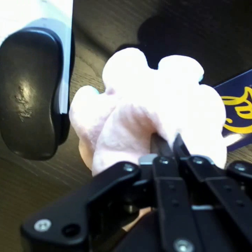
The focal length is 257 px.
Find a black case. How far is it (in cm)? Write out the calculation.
Position in the image: (31, 94)
Edges: (28, 159), (37, 19)
Size in the image = √((37 − 28)² + (159 − 19)²) = 140 px
True size ≈ 17.5 cm
Distance = focal length × true size ÷ size in the image = 257 × 17.5 ÷ 140 = 32.1 cm
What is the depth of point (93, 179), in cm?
11.2
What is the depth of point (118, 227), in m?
0.115
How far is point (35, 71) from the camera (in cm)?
29.4
